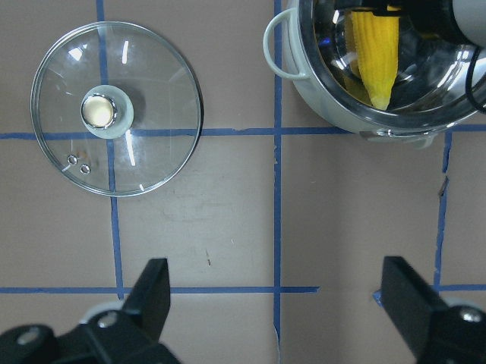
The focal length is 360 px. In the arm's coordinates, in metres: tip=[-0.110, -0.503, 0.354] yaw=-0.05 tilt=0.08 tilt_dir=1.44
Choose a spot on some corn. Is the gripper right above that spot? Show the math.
Corn: pixel (375, 33)
Going straight down, the gripper lands at: (261, 175)
Error right in the picture ≈ 0.126 m
Error up in the picture ≈ 0.168 m
Picture right, in the arm's axes = (cos(yaw), sin(yaw)) = (cos(-0.05), sin(-0.05)) = (0.999, -0.050)
Picture up, in the arm's axes = (-sin(yaw), cos(yaw)) = (0.050, 0.999)
Move = error right × picture right + error up × picture up = 0.126 × (0.999, -0.050) + 0.168 × (0.050, 0.999) = (0.134, 0.162) m
Target = tip + move = (-0.110, -0.503) + (0.134, 0.162) = (0.024, -0.341) m
Length of the move = √(0.134² + 0.162²) = 0.210 m
Lined up (within 0.02 m)? 0.210 ≥ 0.02, so no
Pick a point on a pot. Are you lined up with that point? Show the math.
Pot: pixel (429, 102)
Going straight down, the gripper lands at: (261, 175)
Error right in the picture ≈ 0.196 m
Error up in the picture ≈ 0.094 m
Picture right, in the arm's axes = (cos(yaw), sin(yaw)) = (cos(-0.05), sin(-0.05)) = (0.999, -0.050)
Picture up, in the arm's axes = (-sin(yaw), cos(yaw)) = (0.050, 0.999)
Move = error right × picture right + error up × picture up = 0.196 × (0.999, -0.050) + 0.094 × (0.050, 0.999) = (0.201, 0.084) m
Target = tip + move = (-0.110, -0.503) + (0.201, 0.084) = (0.091, -0.419) m
Length of the move = √(0.201² + 0.084²) = 0.218 m
Lined up (within 0.02 m)? 0.218 ≥ 0.02, so no
